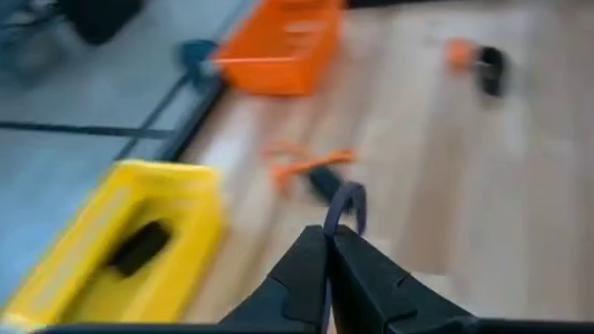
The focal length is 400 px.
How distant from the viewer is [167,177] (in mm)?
338

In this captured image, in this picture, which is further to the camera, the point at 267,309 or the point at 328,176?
the point at 328,176

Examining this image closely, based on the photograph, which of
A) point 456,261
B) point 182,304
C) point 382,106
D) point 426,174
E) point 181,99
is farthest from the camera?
point 181,99

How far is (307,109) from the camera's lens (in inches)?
16.84

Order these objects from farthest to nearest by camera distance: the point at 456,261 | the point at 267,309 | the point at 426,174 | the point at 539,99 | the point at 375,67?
the point at 375,67
the point at 539,99
the point at 426,174
the point at 456,261
the point at 267,309

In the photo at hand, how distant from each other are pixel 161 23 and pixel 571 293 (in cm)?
335.5

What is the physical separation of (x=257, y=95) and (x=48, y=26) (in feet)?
12.241

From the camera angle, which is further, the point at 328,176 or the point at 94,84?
the point at 94,84

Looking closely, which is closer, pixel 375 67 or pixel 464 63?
pixel 464 63

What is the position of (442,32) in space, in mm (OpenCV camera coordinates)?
(166, -154, 455)

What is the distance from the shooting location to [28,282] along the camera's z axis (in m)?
0.283

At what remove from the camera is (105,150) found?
6.831 feet

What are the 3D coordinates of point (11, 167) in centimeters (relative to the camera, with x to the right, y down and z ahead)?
(-164.4, 0.3, 223.8)

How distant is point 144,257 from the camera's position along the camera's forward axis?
1.084 feet

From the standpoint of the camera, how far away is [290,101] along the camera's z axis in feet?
1.461

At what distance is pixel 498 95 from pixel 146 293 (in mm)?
335

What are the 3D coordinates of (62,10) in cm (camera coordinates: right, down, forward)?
(-179.8, -120.3, 301.5)

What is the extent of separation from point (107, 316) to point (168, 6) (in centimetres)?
346.8

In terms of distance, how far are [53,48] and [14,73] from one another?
1.887 ft

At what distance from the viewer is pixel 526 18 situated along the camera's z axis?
1.405 ft

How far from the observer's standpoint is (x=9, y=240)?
5.871 feet

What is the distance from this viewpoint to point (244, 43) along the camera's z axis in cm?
48.6

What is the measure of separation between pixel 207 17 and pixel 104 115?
3.601ft
